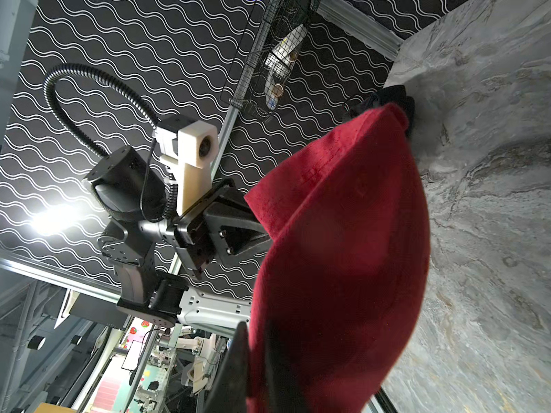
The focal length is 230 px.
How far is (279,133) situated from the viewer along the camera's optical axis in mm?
752

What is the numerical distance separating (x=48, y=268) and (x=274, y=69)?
0.868 meters

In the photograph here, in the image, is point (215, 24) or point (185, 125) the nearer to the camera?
point (185, 125)

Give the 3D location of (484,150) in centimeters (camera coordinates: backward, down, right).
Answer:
(-38.0, -8.1, 31.8)

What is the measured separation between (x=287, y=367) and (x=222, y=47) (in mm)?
778

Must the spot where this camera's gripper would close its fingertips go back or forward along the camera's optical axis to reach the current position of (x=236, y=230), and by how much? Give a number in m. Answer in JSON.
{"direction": "forward", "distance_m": 0.144}

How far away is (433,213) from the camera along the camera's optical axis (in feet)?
1.373

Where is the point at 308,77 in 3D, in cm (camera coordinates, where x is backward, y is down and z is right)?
(-74.1, -38.4, 10.2)

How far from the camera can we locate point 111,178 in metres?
0.239

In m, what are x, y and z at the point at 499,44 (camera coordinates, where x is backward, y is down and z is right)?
(-0.417, -0.256, 0.377)

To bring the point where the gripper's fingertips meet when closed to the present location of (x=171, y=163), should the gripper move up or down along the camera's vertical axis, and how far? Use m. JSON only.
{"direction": "up", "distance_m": 0.086}

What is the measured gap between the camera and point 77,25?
56.7 centimetres

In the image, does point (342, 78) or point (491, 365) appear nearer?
point (491, 365)

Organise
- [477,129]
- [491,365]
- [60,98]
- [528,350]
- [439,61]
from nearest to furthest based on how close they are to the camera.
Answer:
[528,350], [491,365], [477,129], [439,61], [60,98]

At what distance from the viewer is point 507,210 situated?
12.83 inches

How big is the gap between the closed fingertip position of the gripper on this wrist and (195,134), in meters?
0.154

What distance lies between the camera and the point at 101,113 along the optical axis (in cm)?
61.7

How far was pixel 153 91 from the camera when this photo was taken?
64.0cm

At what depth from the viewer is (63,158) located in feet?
2.032

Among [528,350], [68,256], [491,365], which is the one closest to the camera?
[528,350]

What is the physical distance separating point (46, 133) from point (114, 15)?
1.181 feet

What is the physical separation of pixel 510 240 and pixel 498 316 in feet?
0.287

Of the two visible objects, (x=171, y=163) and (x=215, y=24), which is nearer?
(x=171, y=163)

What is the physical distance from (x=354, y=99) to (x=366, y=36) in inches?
6.76

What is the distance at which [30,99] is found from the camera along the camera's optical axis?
574mm

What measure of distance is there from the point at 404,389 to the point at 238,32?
33.20 inches

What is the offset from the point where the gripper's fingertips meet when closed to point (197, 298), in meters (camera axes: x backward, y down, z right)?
(-0.417, 0.144, -0.171)
